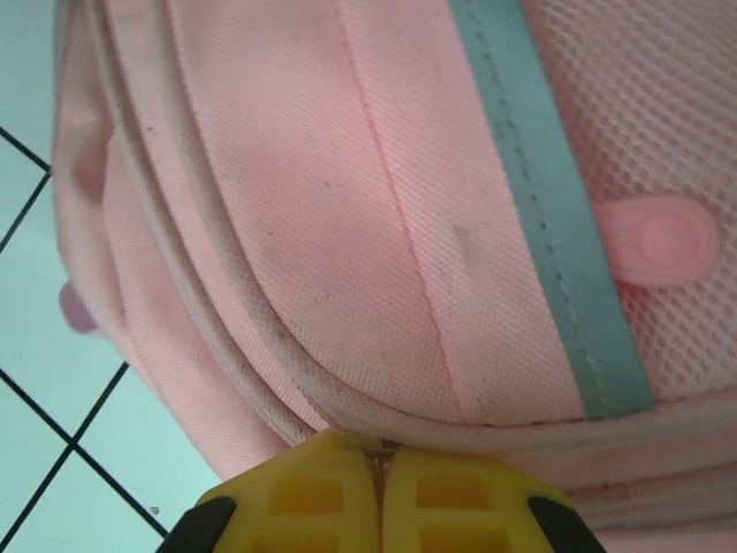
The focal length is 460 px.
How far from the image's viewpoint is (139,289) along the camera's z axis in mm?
114

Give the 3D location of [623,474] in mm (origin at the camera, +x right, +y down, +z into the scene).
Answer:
(45, 34, 79)

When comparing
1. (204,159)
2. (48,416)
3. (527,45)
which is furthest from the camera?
(48,416)

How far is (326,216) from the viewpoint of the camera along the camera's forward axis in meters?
0.08

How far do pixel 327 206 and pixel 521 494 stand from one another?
2.14 inches

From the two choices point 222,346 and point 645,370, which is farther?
point 222,346

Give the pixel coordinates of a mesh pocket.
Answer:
[645,127]

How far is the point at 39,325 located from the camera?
232mm

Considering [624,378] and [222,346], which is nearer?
[624,378]

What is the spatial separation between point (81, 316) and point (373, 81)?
8.54 inches

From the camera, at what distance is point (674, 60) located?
0.212ft

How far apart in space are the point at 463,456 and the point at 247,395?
4.7 centimetres

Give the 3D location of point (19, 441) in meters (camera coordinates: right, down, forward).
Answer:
(-0.177, 0.081, 0.229)

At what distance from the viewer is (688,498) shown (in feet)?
0.26

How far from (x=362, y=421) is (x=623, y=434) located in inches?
1.66

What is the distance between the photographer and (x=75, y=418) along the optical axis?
0.732ft

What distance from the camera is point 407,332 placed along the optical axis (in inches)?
3.08

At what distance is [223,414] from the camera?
108mm
